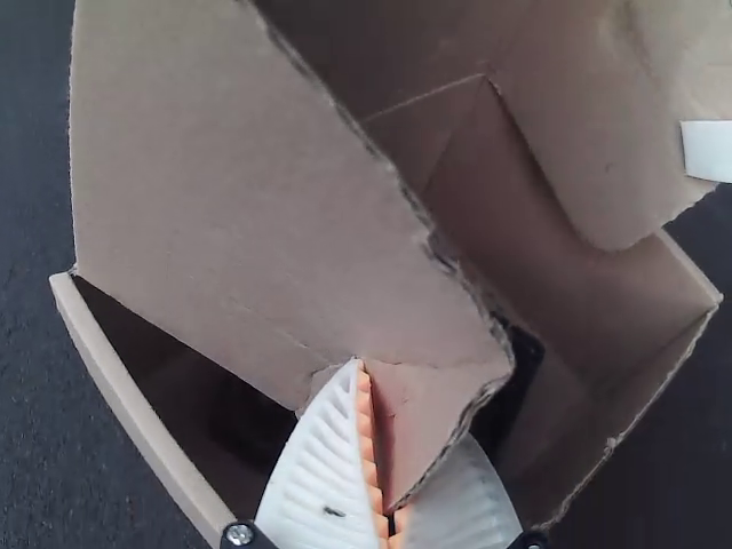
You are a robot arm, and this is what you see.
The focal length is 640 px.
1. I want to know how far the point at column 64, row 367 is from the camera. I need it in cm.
21.4
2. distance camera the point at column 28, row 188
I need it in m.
0.251
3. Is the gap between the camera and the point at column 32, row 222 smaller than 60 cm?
yes
